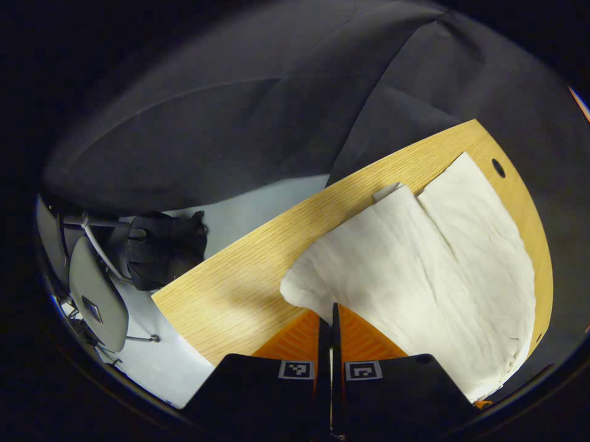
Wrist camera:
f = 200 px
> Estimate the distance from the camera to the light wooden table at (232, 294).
15.6 cm
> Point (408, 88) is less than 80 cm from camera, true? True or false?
True
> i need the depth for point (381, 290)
15.8 cm
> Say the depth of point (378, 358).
6.3 cm
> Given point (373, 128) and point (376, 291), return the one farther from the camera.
Point (373, 128)
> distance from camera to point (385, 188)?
19.8 cm
